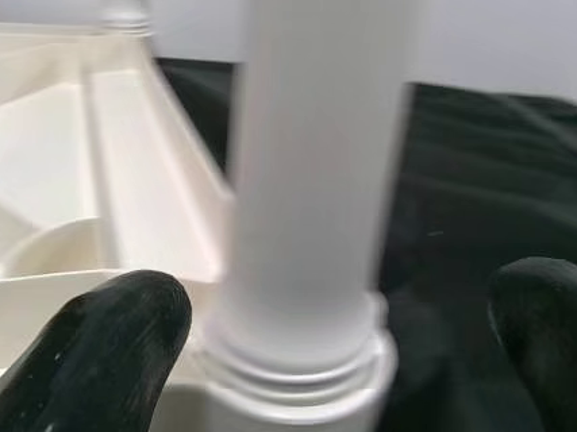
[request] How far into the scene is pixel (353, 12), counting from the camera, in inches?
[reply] It's 3.9in away.
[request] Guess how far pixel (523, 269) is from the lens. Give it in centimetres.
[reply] The depth is 9.4cm.
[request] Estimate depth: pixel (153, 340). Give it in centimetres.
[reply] Looks like 8.2cm.
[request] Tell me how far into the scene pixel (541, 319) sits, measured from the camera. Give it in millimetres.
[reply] It's 83mm away.
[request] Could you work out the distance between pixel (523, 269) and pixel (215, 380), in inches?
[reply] It comes to 2.9in.
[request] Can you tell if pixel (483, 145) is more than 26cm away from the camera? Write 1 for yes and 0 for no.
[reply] 1
